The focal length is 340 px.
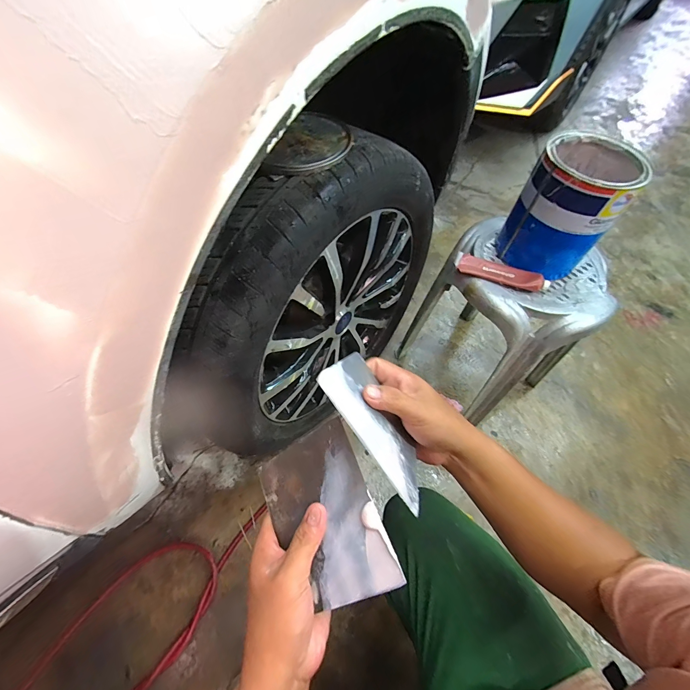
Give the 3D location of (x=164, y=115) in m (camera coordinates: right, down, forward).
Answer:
(-0.105, -0.133, 0.195)

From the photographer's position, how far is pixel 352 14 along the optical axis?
0.268 m

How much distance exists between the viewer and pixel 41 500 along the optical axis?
285 millimetres

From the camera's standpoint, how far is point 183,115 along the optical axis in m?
0.200

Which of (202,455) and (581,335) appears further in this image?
(202,455)

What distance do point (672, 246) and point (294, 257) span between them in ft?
5.981

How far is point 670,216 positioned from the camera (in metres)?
1.570

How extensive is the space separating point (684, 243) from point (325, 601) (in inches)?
79.45

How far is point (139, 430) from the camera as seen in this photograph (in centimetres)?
32.1

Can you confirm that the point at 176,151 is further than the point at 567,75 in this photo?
No

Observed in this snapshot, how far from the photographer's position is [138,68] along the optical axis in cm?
18.0

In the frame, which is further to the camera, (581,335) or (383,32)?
(581,335)

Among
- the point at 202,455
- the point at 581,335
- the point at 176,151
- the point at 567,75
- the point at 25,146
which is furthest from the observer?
the point at 567,75

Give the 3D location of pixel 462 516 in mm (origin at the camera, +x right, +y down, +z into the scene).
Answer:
(187, 272, 536)

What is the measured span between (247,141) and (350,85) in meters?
0.588

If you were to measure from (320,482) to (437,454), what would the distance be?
126 mm

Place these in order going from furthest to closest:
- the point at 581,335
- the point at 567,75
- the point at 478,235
the point at 567,75 > the point at 478,235 > the point at 581,335

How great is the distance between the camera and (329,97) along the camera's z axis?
2.310 ft

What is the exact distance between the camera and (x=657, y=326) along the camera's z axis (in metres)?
1.210

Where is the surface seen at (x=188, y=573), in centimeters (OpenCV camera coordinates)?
(-34.8, 50.7, 74.7)

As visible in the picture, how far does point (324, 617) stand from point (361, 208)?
19.12 inches

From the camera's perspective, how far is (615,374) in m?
1.111

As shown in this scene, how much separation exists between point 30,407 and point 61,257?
11.0 centimetres
